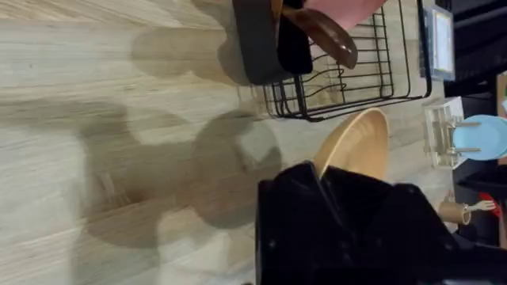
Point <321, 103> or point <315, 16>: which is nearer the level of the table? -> Point <321, 103>
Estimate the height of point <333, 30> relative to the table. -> 8.9 inches
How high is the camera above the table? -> 15.6 inches
